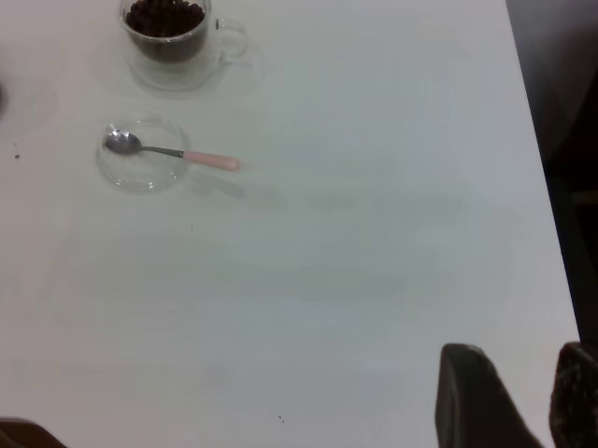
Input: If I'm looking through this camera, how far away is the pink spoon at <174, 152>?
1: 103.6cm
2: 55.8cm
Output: 2: 55.8cm
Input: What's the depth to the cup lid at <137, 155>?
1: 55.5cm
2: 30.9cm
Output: 1: 55.5cm
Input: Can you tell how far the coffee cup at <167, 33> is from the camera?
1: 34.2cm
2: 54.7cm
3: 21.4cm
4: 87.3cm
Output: 2: 54.7cm
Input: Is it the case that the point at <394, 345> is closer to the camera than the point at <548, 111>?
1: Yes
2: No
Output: 1: Yes
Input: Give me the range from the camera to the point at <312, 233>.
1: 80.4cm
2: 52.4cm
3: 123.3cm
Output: 2: 52.4cm
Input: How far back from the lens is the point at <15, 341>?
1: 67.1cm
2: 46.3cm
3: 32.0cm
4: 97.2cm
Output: 2: 46.3cm
